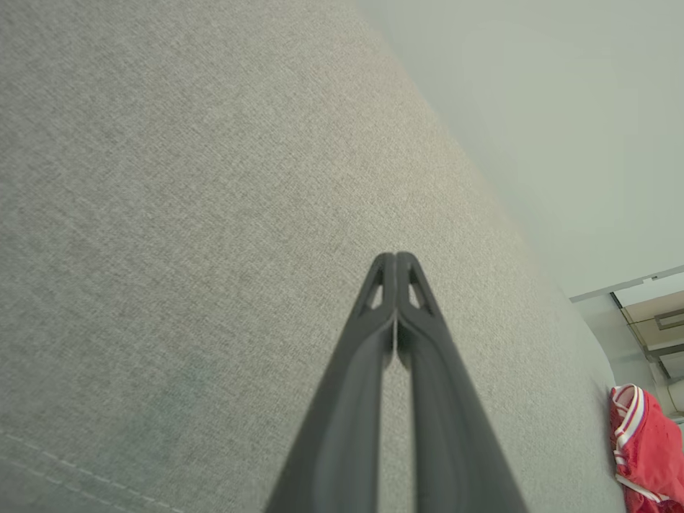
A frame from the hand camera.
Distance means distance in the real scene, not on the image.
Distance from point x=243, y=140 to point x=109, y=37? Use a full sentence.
The vector from point x=109, y=37 to point x=243, y=140 has a length of 0.070 m.
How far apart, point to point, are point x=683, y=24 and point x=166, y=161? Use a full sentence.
The distance from point x=683, y=24 to point x=166, y=161 is 0.766 m.
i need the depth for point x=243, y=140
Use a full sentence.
The distance from the camera to point x=243, y=140 is 0.186 m.
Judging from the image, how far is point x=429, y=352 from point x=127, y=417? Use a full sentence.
The segment joining point x=429, y=352 and point x=127, y=417 has a length of 0.126 m.
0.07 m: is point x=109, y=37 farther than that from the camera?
yes
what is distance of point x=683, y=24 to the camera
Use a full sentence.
The distance from the camera to point x=683, y=24 is 0.464 m.
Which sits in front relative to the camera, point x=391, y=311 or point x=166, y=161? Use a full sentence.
Of the two, point x=391, y=311 and point x=166, y=161, the one nearest the camera is point x=391, y=311.
